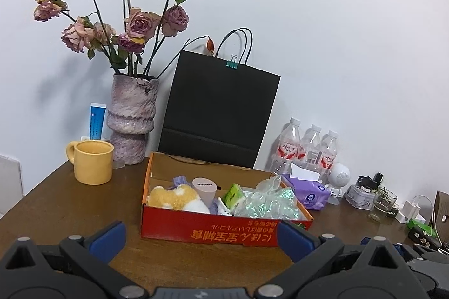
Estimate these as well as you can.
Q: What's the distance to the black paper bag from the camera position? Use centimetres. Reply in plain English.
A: 57.2 cm.
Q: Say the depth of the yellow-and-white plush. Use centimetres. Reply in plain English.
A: About 44.6 cm from the camera.
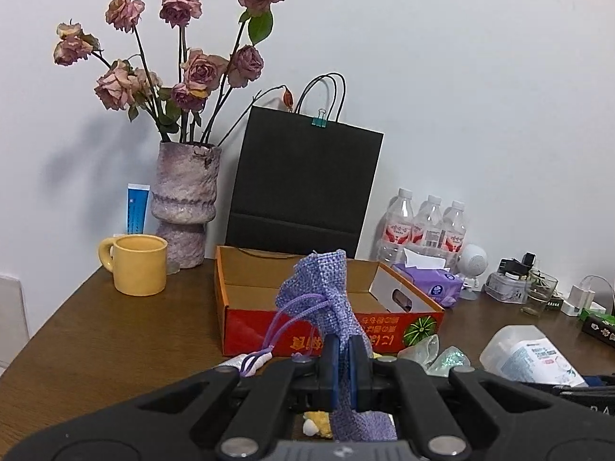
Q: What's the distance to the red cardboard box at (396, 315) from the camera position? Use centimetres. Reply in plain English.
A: 49.8 cm.
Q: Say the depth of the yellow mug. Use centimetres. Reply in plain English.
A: About 48.2 cm from the camera.
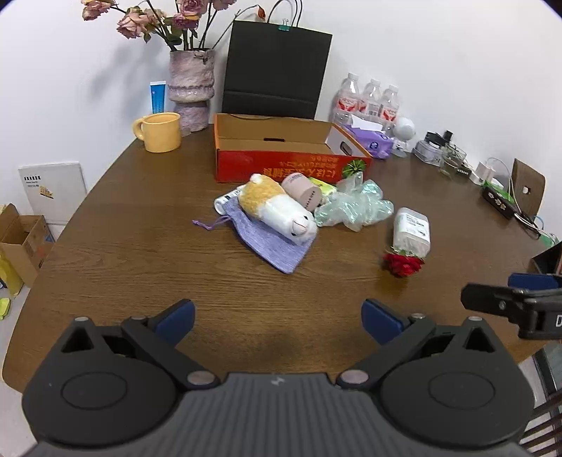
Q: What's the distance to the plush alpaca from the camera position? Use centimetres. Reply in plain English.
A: 35.5 cm.
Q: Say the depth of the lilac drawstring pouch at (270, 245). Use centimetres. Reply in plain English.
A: About 36.4 cm from the camera.
